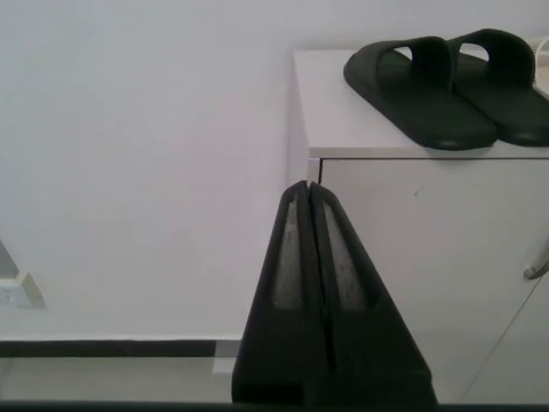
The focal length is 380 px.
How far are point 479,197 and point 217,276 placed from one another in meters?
0.61

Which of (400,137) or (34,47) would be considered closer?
(400,137)

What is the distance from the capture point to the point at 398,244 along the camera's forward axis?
0.40 meters

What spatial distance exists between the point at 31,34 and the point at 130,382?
833 millimetres

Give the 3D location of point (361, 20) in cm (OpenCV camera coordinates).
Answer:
(13.2, -28.4, 56.6)

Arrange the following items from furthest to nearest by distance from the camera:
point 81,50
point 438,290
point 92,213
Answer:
point 92,213, point 81,50, point 438,290

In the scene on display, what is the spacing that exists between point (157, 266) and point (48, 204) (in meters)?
0.25

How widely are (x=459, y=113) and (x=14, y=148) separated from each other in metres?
0.70

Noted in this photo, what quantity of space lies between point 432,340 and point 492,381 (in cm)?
17.8

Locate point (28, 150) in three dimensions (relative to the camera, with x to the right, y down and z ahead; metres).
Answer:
(-0.437, -0.098, 0.655)

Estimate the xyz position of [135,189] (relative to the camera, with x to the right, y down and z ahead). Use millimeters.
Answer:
(-266, -32, 709)

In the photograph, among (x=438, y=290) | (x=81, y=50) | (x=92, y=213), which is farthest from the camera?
(x=92, y=213)

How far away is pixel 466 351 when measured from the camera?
1.772 ft

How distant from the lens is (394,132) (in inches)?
13.30

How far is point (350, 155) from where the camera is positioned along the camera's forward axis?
0.33m

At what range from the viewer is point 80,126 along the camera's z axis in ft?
2.08

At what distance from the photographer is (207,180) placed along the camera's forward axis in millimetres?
701

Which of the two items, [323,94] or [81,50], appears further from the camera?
[81,50]

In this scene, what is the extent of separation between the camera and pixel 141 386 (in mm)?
967

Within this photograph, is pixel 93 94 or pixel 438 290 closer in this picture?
pixel 438 290

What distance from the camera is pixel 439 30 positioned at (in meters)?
0.58

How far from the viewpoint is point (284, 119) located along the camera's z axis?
634mm

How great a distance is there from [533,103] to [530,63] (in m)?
0.06
